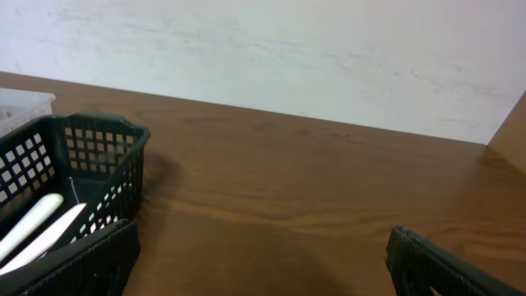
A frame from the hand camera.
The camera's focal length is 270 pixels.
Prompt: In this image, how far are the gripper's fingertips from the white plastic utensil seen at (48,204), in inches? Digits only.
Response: 12.2

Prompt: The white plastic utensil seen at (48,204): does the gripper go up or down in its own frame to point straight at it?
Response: down

